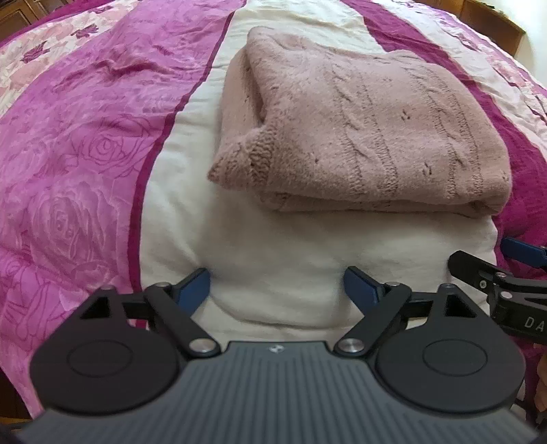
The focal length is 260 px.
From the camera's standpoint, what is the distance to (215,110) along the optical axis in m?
0.192

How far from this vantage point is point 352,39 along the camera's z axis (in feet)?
1.226

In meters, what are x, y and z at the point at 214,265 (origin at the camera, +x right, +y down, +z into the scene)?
(-0.038, 0.032, 0.146)

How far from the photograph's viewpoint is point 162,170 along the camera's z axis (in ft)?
0.524

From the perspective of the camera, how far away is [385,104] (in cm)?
15.6

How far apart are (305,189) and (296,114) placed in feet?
0.119

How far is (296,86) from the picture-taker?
12.7 cm

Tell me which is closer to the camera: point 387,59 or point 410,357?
point 410,357

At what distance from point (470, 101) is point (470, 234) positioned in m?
0.114

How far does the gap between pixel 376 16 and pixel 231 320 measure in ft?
2.491

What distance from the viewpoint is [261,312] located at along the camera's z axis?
0.141m

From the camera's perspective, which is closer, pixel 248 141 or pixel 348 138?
pixel 248 141

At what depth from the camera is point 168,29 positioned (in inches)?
14.63

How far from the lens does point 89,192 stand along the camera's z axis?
148 mm

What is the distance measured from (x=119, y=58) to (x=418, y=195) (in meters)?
0.442

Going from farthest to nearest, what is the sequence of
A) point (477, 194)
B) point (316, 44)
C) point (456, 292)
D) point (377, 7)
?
point (377, 7), point (316, 44), point (477, 194), point (456, 292)

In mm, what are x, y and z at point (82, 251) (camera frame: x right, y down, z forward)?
(-135, 28, 137)
